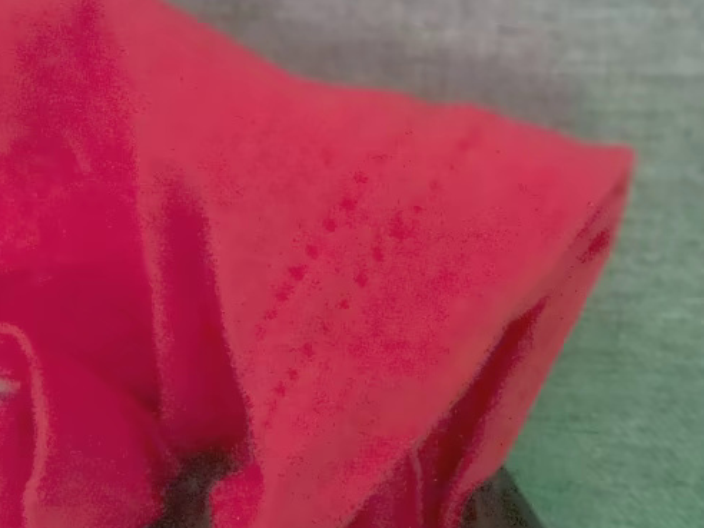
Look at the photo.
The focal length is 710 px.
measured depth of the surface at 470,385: 8.5 cm
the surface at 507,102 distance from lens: 8.2 cm
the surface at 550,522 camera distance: 8.8 cm
